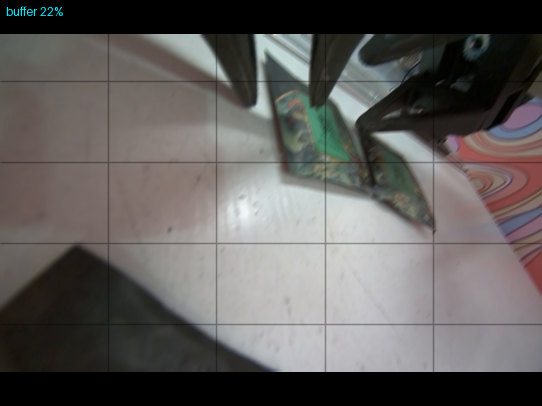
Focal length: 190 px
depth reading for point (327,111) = 14.6 cm.
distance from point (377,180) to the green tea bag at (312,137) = 6.4 cm.
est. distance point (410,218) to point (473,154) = 61.5 cm.
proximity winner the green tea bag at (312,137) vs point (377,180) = The green tea bag at (312,137).
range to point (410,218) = 16.2 cm.
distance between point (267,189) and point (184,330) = 5.4 cm.
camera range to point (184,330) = 4.5 cm.
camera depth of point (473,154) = 55.1 cm.
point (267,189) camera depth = 8.3 cm.
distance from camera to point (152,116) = 6.6 cm.
